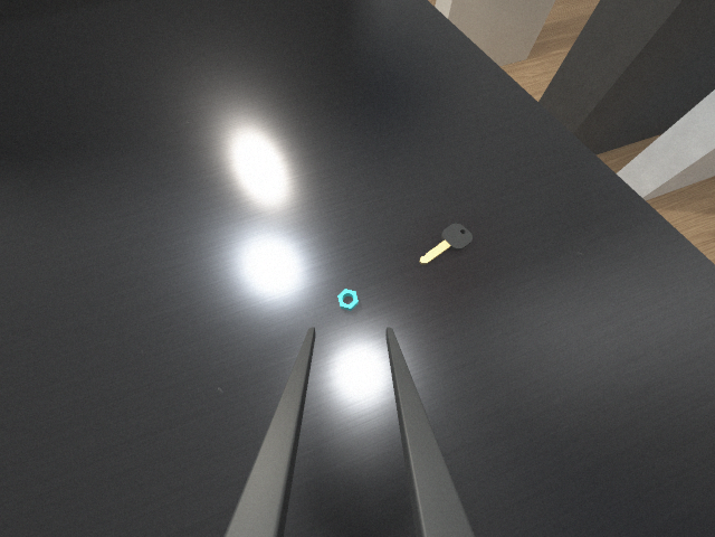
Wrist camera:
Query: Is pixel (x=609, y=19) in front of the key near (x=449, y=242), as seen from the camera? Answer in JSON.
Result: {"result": false}
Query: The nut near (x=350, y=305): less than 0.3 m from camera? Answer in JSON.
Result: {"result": true}
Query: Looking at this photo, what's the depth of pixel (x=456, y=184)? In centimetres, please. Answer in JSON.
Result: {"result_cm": 23.0}
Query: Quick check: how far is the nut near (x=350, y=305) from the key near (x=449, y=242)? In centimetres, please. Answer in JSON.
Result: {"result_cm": 9.3}
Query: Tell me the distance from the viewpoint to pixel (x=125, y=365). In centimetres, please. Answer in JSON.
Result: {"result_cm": 17.0}
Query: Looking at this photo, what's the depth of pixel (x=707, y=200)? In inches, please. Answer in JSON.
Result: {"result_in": 41.1}
